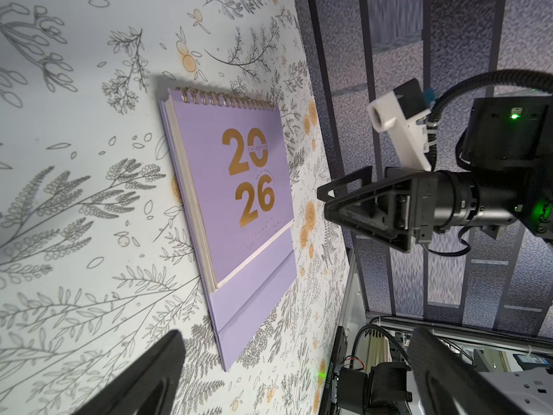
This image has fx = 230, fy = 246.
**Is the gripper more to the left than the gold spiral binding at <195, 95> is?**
no

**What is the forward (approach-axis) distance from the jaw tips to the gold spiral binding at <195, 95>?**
Close to 14.0 cm.

